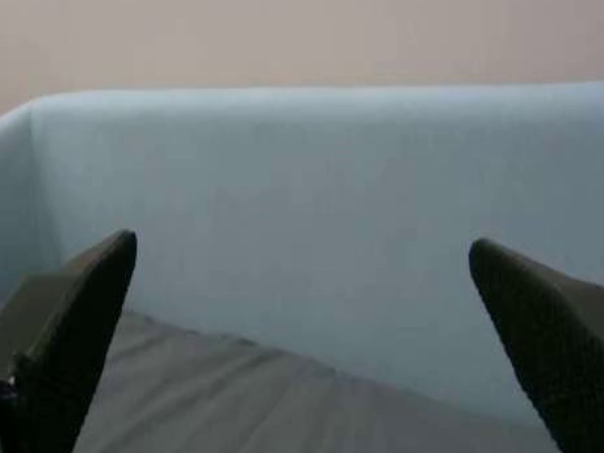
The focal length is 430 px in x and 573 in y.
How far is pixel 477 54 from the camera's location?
738 millimetres

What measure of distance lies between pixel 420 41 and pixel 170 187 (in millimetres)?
516

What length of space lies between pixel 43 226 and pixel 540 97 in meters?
1.046

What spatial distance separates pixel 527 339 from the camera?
10.9 cm

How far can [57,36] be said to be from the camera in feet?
3.389

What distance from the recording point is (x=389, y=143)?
2.285 ft

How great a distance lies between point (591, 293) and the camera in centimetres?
10.0

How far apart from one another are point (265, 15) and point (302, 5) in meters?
0.076

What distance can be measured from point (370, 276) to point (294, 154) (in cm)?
20.5

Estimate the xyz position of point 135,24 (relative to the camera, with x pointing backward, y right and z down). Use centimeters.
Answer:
(-95.0, -37.7, -34.3)

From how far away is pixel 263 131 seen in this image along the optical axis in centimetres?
77.1

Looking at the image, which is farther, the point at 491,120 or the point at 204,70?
the point at 204,70

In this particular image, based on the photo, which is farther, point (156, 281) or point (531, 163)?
point (156, 281)

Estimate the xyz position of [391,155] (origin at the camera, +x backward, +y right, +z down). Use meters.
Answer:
(-0.698, 0.141, -0.084)

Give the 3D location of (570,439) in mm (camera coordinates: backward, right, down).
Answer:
(-96, 58, 35)

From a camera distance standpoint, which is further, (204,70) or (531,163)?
(204,70)

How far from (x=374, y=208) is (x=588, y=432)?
63.3 centimetres

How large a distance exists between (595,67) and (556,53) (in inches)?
2.19

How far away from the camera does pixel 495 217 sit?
65.6 centimetres

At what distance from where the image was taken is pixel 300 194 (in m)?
0.759

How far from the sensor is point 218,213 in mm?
820
